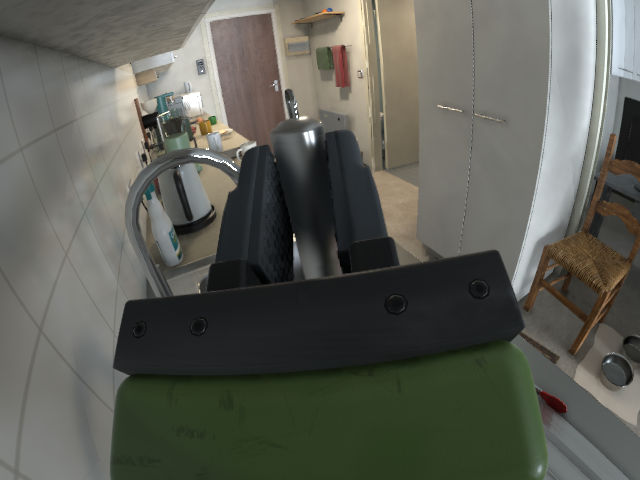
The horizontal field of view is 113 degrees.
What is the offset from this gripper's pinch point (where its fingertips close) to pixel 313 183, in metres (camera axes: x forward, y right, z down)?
(-0.011, 0.003, 0.006)

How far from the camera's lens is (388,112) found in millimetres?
3259

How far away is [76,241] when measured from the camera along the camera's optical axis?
38.5 cm

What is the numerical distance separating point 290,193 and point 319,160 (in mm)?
17

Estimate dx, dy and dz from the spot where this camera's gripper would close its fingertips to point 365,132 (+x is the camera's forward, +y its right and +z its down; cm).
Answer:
(334.9, 51.3, -117.4)

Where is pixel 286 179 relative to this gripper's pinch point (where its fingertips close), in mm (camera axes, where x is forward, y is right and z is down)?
(-10, -7, 4)

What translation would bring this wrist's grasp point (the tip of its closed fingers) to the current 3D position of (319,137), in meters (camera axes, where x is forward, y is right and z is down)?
(-0.016, 0.005, -0.010)

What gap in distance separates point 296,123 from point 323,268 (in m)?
0.06

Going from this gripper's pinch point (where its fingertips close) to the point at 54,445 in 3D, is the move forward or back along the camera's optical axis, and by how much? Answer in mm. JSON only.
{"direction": "forward", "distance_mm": 34}

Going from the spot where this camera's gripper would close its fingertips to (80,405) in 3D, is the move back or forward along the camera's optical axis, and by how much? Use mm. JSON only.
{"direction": "forward", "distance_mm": 107}

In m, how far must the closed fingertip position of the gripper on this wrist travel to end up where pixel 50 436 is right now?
0.28

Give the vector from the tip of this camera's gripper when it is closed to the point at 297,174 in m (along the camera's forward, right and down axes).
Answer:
(-0.013, -0.003, 0.003)

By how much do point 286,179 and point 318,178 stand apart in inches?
0.47

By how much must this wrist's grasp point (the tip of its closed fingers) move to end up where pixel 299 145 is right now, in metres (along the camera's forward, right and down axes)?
(-0.018, -0.002, -0.007)

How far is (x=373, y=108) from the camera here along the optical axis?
10.516ft

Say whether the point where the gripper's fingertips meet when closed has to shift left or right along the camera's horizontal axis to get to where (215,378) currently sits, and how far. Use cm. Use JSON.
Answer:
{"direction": "left", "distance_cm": 1.7}

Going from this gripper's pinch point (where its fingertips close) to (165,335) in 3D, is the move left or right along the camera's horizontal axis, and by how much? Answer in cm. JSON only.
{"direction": "left", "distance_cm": 3.1}

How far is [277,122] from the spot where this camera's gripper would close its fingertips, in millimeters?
4332

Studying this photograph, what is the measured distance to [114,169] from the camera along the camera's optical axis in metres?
0.77

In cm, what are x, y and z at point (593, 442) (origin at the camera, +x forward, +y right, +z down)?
(29.9, 41.4, 30.7)
